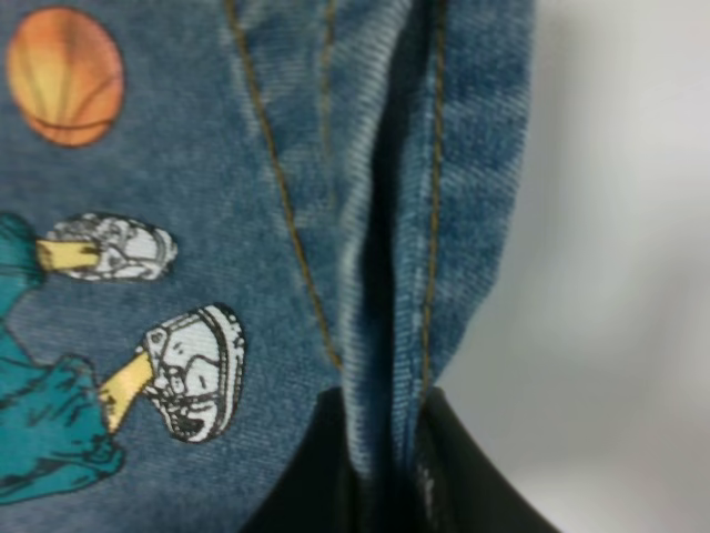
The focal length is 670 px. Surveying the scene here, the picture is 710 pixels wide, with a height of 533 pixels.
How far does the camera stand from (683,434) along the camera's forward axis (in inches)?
11.23

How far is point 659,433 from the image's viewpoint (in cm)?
28.1

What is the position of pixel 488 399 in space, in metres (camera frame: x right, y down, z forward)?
(0.050, 0.050, 0.259)

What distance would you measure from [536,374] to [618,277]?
4.9 cm

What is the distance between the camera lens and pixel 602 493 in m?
0.279

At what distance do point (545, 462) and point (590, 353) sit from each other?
0.047 m

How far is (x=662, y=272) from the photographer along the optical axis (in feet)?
0.875

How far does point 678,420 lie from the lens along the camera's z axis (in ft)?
0.928

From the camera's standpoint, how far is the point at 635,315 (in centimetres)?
26.8

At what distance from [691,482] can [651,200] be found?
0.125 m

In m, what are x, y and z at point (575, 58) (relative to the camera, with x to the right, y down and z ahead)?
(0.077, -0.074, 0.240)

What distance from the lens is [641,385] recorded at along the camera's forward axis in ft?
0.900

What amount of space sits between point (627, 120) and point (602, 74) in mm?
19

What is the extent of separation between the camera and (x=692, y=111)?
25.6cm
